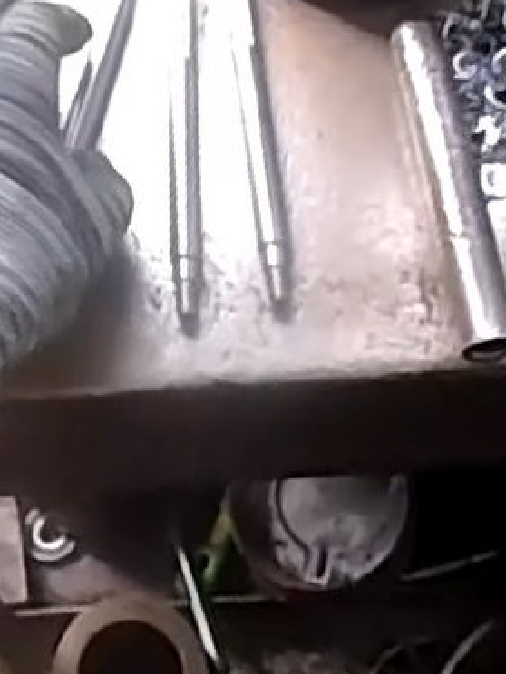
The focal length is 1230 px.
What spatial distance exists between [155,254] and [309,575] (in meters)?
0.42

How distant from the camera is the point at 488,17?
0.51 metres

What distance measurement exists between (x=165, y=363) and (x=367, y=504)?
0.40m

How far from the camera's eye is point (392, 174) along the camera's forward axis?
1.595ft

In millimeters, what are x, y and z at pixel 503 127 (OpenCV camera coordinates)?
(99, -83, 486)

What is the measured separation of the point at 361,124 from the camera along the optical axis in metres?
0.50

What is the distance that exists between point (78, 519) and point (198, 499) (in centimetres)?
9.2

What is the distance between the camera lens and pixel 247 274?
0.47m

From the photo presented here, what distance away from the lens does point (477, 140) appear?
48.8 centimetres

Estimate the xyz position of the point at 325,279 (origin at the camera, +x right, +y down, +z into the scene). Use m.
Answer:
(0.027, -0.022, 0.469)

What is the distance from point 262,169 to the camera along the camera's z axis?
0.48 m

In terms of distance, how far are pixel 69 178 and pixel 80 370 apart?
3.33 inches

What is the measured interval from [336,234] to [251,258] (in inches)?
1.41

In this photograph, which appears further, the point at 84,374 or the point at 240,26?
the point at 240,26

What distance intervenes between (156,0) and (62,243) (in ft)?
0.54

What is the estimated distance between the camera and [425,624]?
0.83 m

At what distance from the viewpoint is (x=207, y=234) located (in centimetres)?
47.0

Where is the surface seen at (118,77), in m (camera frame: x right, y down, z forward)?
(-0.055, -0.107, 0.498)

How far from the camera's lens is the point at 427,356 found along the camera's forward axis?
18.00 inches
